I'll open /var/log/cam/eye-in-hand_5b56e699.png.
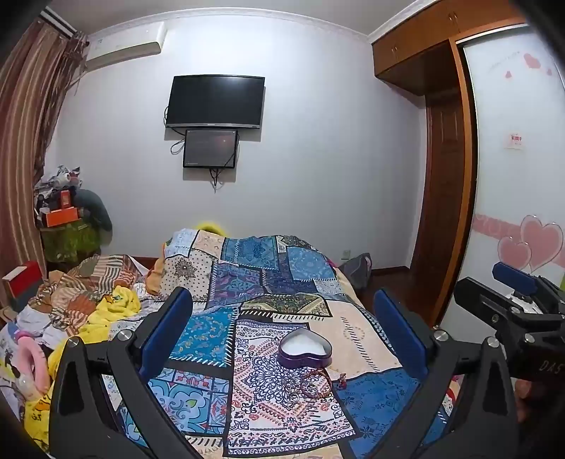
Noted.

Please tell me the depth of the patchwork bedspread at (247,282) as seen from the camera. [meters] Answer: Approximately 0.76 meters
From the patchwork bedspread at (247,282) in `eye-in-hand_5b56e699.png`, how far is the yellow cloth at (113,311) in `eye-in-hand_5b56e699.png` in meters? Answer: Approximately 0.49 meters
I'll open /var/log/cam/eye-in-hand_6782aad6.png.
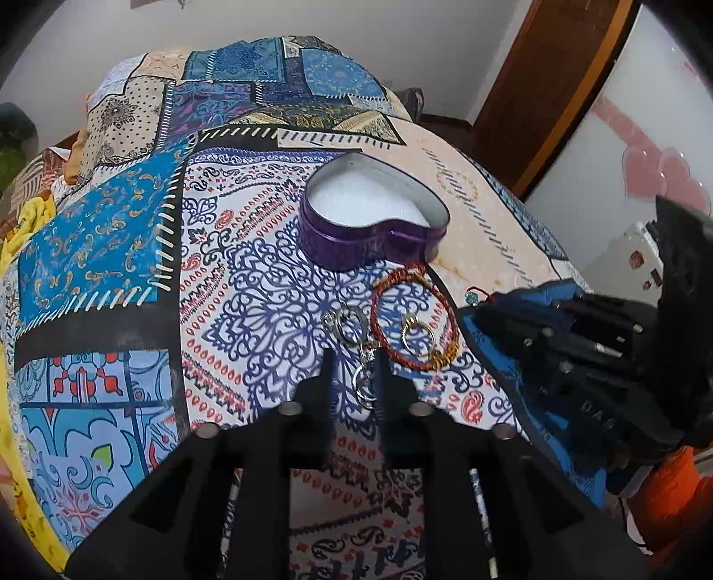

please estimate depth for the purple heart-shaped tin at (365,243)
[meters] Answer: Approximately 0.16 meters
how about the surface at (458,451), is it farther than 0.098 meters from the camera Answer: No
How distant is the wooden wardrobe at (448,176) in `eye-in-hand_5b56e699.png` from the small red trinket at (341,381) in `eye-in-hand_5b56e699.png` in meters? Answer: Approximately 2.10 meters
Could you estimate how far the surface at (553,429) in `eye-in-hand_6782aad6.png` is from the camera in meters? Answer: Approximately 0.11 meters
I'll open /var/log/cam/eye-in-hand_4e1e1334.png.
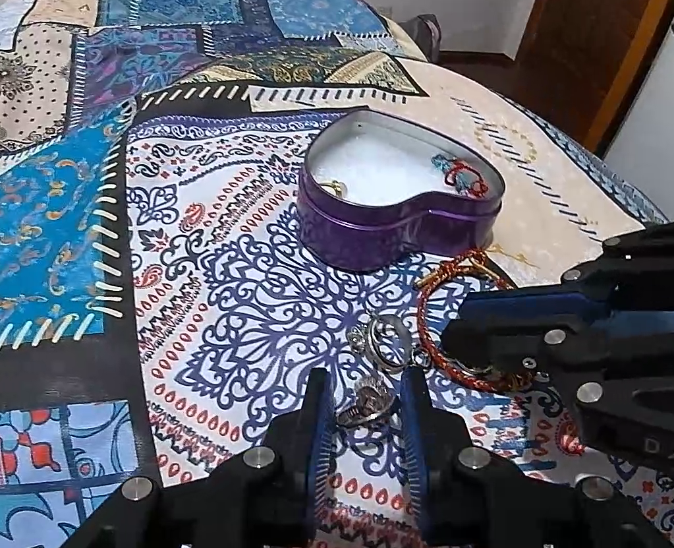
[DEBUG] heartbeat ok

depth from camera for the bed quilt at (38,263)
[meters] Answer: Approximately 0.17 meters
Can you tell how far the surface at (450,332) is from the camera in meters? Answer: Approximately 0.15 meters
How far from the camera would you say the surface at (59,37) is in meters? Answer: Approximately 0.42 meters
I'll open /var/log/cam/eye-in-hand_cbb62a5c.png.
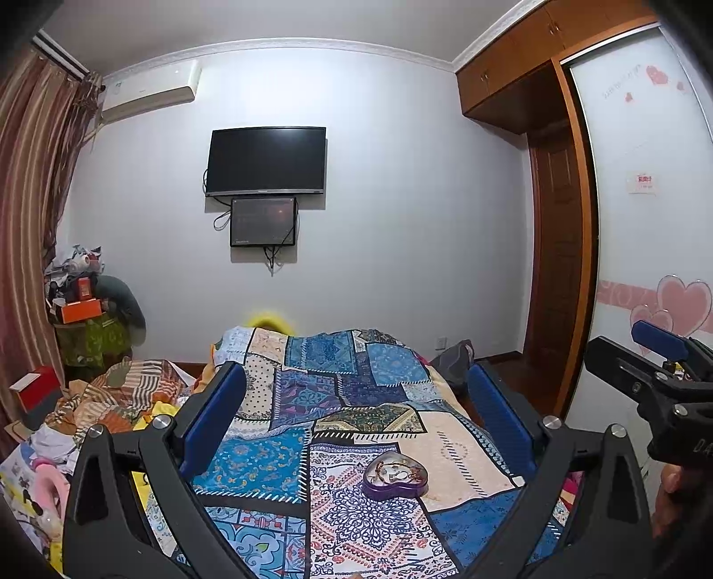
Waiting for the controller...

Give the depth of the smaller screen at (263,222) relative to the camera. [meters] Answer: Approximately 1.50 meters
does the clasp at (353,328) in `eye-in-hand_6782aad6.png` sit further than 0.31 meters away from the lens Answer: No
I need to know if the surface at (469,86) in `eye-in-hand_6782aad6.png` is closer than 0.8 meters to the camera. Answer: No
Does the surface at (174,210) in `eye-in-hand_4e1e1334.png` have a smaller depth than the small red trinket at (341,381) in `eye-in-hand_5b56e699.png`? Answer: Yes
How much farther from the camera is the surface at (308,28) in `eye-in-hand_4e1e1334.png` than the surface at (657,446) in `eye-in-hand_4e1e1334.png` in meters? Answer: Approximately 0.52 meters
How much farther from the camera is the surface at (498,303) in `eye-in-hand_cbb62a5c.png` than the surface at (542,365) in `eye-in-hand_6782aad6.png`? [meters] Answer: 1.94 meters
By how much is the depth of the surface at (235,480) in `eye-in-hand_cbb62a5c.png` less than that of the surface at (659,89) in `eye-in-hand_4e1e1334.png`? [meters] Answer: 0.44 meters
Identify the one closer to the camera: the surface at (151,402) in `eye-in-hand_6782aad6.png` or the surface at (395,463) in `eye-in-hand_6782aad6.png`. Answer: The surface at (395,463) in `eye-in-hand_6782aad6.png`
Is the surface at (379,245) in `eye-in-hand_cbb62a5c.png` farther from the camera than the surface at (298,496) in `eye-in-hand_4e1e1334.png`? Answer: Yes
